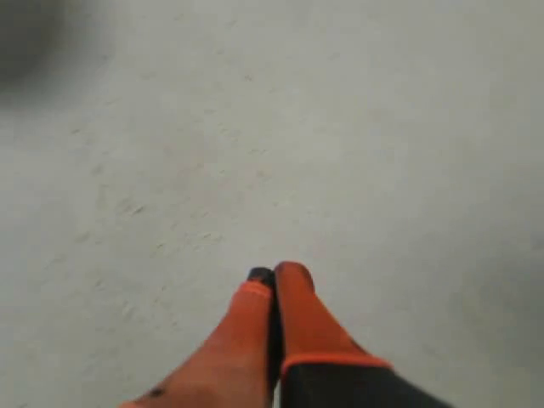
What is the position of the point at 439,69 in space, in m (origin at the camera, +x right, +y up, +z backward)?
(0.102, 0.071, -0.257)

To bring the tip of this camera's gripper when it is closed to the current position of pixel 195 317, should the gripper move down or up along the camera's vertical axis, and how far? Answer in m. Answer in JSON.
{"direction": "down", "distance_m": 0.050}

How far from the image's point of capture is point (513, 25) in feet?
0.848

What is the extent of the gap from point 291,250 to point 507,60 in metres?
0.177

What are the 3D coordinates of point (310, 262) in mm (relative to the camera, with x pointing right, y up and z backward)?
(25, -48, -267)

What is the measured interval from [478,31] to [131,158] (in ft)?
0.727

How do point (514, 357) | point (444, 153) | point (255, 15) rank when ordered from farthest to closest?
point (514, 357) > point (444, 153) > point (255, 15)

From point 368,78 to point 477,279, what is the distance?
0.493 feet

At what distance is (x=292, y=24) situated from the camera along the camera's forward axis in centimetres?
24.4

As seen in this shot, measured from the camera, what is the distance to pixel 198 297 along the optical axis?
265 mm

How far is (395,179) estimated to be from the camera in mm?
264

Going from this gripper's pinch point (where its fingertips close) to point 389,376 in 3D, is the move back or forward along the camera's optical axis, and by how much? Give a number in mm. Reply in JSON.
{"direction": "back", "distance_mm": 54}

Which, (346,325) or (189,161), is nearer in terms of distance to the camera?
(189,161)

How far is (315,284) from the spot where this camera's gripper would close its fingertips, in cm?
15.5

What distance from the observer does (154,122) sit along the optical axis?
0.801ft

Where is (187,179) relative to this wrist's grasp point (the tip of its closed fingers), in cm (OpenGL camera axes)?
(-5.2, 3.8, -13.2)

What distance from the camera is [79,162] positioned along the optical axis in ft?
0.801

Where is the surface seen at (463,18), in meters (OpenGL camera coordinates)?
(0.116, 0.101, -0.254)

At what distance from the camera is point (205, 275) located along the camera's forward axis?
263mm

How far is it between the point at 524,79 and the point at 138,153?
0.792ft

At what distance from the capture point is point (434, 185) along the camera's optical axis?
26.7 centimetres

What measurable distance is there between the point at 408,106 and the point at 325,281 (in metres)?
0.121

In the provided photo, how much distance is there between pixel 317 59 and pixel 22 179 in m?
0.185

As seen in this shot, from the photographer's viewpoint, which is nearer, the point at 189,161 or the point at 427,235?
the point at 189,161

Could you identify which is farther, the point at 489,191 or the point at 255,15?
the point at 489,191

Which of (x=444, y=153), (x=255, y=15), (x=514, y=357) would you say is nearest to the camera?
(x=255, y=15)

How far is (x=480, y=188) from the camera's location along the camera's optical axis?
27.0 cm
